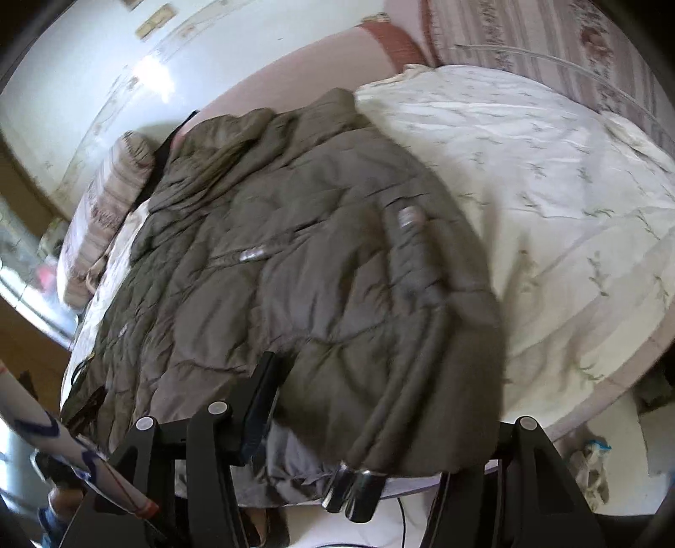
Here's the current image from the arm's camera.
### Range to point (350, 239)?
About 136 mm.

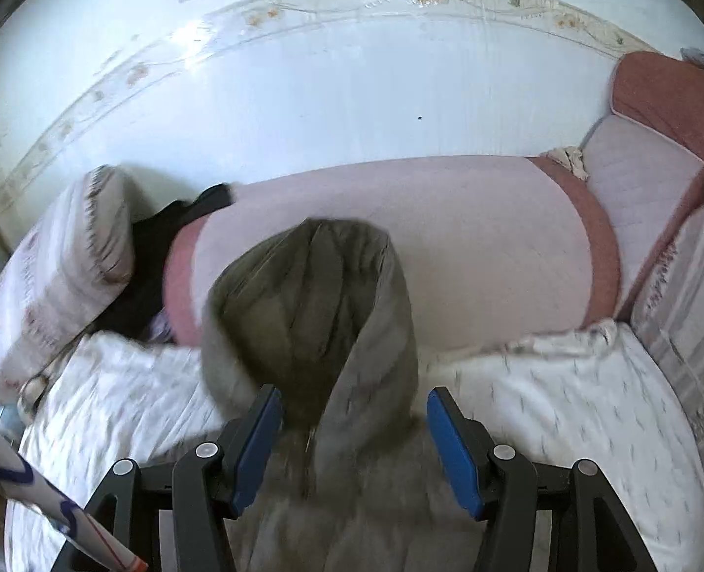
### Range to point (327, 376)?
About 398 mm.

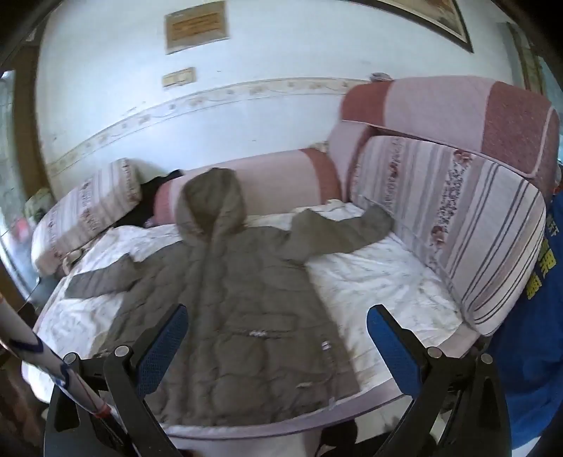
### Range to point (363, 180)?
About 814 mm.

